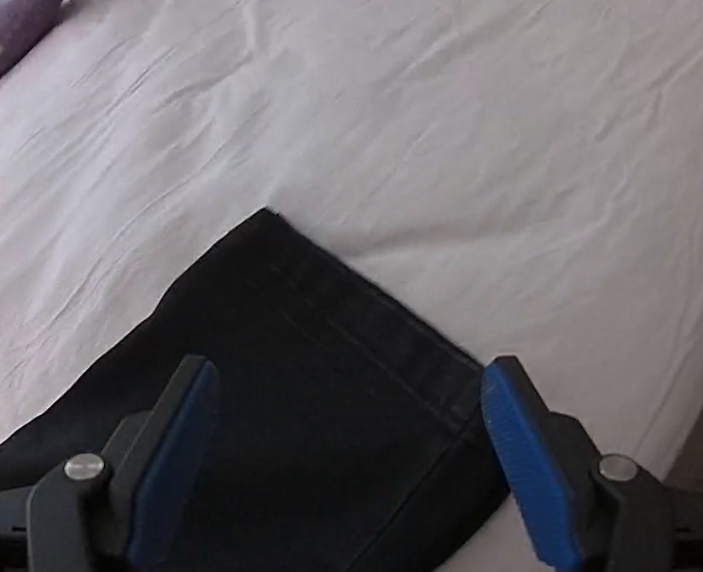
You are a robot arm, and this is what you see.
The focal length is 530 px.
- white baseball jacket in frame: no
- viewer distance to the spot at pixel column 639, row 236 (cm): 22.7
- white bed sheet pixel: column 433, row 82
